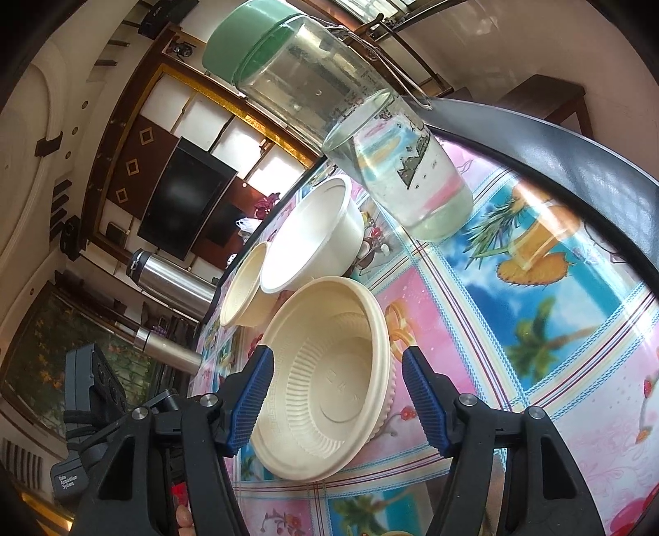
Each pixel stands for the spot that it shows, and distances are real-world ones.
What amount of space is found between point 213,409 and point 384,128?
0.16m

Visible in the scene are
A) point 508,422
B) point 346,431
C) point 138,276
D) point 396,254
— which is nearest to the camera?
point 508,422

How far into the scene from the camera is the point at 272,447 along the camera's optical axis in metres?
0.15

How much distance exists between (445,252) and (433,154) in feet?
0.23

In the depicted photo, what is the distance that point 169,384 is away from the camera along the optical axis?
5.008 feet

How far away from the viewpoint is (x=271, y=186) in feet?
7.79

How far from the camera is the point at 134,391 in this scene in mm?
2292

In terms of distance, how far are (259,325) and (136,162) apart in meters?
2.78

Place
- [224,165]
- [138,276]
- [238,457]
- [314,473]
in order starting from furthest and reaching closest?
1. [224,165]
2. [138,276]
3. [238,457]
4. [314,473]

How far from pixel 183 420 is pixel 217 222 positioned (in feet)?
9.14

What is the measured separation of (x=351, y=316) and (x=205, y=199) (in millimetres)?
2530

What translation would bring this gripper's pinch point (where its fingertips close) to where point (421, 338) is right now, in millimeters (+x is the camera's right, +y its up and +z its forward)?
(54, 1, 27)

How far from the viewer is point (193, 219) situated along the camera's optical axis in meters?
2.29

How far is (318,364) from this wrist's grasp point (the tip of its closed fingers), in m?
0.10

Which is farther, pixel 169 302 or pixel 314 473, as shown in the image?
pixel 169 302

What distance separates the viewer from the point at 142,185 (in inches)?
77.78

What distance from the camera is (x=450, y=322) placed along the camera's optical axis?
145mm

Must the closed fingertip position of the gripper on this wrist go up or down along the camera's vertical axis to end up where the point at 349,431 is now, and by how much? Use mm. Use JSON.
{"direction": "down", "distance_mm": 69}

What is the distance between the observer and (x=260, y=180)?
91.21 inches

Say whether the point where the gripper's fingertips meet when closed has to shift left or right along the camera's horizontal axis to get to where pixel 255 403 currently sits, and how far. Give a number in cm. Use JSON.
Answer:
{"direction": "left", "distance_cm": 3.4}

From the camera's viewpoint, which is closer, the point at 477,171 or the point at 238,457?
the point at 477,171

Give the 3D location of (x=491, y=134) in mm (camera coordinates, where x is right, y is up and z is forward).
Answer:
(145, 140, 173)

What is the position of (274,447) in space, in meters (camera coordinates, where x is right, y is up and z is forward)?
(-0.044, -0.117, 0.151)

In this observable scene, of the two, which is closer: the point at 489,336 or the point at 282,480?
the point at 489,336

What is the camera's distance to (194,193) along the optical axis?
6.932 ft

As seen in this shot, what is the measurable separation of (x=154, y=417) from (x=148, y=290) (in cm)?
73.7

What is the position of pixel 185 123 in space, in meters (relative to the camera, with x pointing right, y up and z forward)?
(-1.432, 1.527, 1.736)
